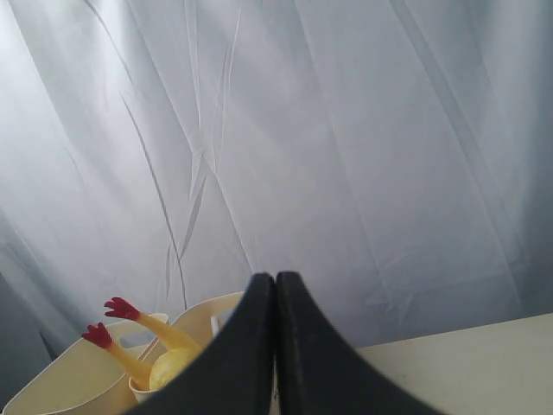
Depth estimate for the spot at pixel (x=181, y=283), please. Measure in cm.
The camera is 91.5 cm from the spot at pixel (x=181, y=283).
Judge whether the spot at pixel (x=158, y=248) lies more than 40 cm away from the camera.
Yes
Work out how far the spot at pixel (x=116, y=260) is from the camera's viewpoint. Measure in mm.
About 937 mm from the camera.
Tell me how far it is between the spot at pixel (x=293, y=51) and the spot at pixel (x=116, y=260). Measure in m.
Roughly 0.582 m.
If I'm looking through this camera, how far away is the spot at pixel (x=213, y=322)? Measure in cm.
Depth: 72.8 cm.
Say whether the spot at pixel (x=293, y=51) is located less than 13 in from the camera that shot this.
No
